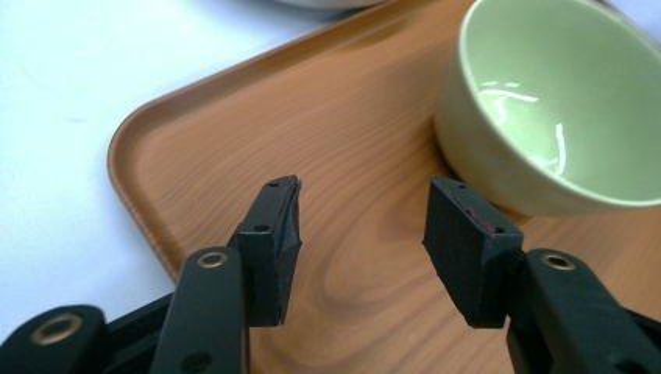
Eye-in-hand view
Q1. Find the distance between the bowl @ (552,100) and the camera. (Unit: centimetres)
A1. Depth: 20.6 centimetres.

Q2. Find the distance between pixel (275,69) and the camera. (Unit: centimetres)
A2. Depth: 19.8 centimetres.

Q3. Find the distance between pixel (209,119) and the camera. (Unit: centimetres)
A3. Depth: 17.9 centimetres.

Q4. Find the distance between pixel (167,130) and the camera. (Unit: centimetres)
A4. Depth: 17.1 centimetres.

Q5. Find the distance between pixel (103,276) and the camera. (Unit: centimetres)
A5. Depth: 14.2 centimetres.

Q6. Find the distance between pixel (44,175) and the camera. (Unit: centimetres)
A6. Depth: 15.4 centimetres.

